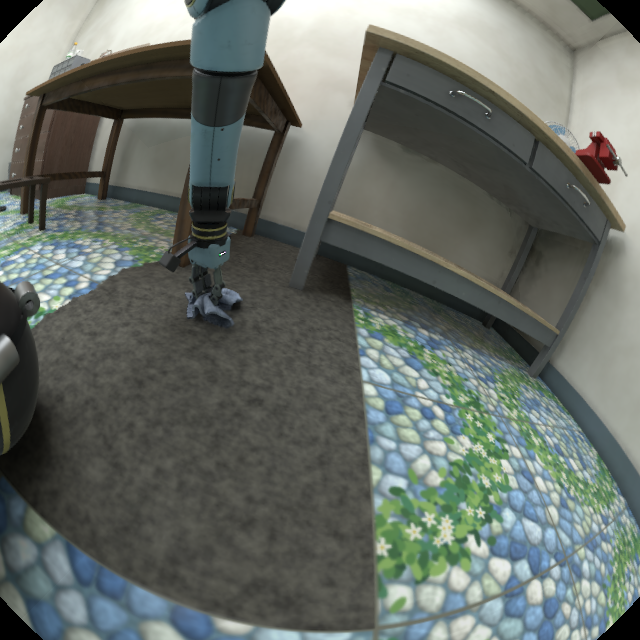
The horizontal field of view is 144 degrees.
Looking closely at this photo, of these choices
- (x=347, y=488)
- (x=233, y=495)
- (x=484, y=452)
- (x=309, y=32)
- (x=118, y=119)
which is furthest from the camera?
(x=118, y=119)

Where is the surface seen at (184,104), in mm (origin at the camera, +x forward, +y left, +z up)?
(810, 669, 1064)

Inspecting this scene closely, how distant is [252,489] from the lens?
0.725 feet

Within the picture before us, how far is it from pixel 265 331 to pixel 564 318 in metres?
1.184

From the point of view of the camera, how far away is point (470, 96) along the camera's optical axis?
421mm

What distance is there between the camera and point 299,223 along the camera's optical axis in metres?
1.241

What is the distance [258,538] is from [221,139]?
43.5cm

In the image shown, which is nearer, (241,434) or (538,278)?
(241,434)

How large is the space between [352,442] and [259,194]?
1.112 meters

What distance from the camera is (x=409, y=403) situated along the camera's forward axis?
44.7 cm

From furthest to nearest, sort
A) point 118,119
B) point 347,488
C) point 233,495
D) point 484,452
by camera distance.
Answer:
point 118,119 > point 484,452 > point 347,488 > point 233,495

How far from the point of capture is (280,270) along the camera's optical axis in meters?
0.865

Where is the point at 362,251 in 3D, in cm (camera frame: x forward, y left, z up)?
(70.5, -12.2, 19.6)

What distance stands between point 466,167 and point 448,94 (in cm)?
45.8

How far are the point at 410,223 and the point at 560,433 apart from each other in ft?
3.786

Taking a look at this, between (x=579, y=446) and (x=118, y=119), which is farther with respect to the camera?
(x=118, y=119)

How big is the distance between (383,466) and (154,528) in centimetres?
28.6

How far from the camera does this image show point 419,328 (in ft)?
2.750

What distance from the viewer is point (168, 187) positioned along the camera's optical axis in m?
1.165

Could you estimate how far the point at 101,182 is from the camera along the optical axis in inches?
40.03

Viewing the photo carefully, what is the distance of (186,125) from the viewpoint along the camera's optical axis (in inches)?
39.42

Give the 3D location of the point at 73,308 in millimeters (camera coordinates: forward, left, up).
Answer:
(317, 460, 21)

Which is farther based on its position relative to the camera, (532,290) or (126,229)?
(532,290)
